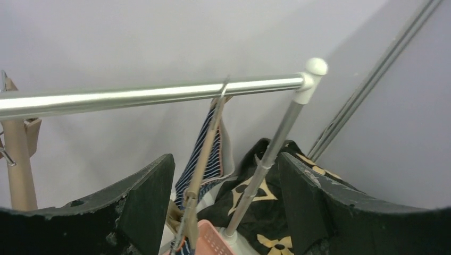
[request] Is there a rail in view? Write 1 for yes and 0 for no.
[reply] 1
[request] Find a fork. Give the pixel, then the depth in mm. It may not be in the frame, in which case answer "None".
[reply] None
